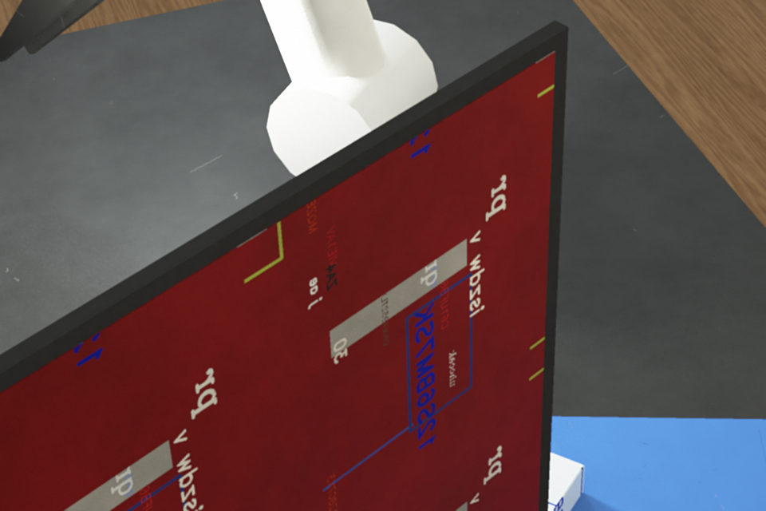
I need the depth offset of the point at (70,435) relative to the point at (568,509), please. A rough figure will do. around -51 cm
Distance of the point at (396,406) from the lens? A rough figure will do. around 80 cm
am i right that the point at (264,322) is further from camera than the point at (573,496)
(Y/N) N
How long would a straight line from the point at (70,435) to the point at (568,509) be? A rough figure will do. around 57 cm
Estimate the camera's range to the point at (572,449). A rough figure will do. around 121 cm
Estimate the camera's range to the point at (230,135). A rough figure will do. around 150 cm
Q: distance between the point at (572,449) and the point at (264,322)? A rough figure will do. around 55 cm
